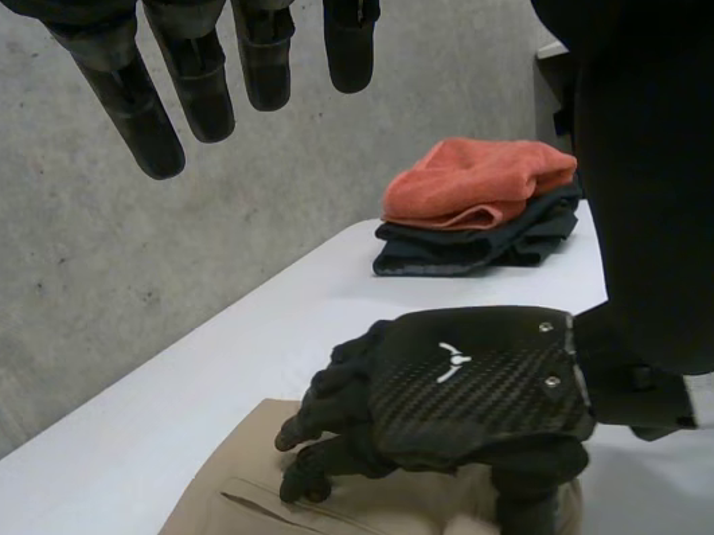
How far does the camera sit from the spot at [363, 405] (centimeters)?
Answer:
26.0 centimeters
Along the viewing direction, how far away is the spot at [640, 465] (centimeters)?
Answer:
30.9 centimeters
between the spot at [214, 379] and the spot at [574, 436] which is further from camera
Answer:
the spot at [214, 379]
What's the distance to the spot at [440, 273] from the camera position (centimeters)?
Answer:
65.0 centimeters
Looking at this photo, what's the depth of the spot at [66, 152] (centimeters)?
Answer:
64.7 centimeters
I'd like the distance from the camera to the spot at [578, 265]. (Unit: centimeters)
Answer:
57.0 centimeters
